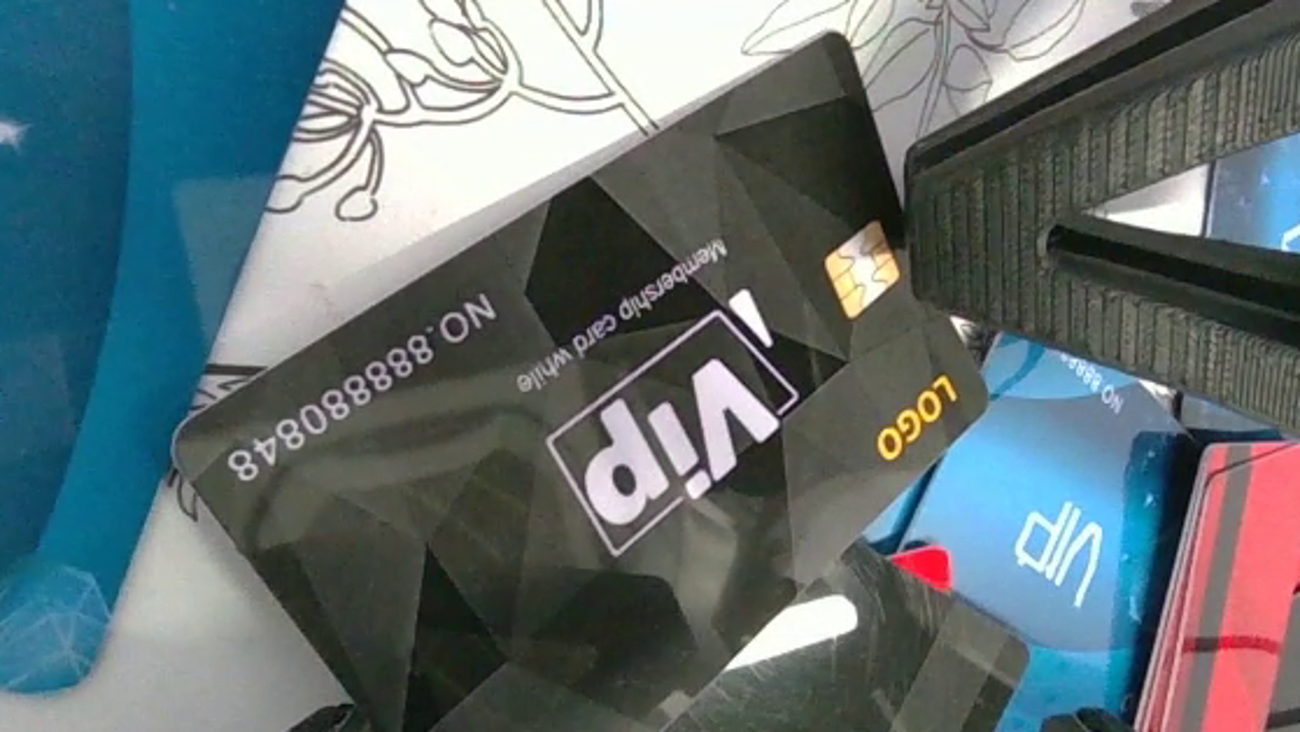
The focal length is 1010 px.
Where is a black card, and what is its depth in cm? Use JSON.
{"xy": [537, 483], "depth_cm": 10.0}
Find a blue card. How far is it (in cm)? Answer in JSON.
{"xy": [22, 17], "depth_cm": 7.3}
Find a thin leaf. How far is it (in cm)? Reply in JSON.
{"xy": [811, 10], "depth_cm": 11.6}
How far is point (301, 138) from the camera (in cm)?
8.6
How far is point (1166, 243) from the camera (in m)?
0.124
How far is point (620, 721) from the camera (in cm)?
10.6
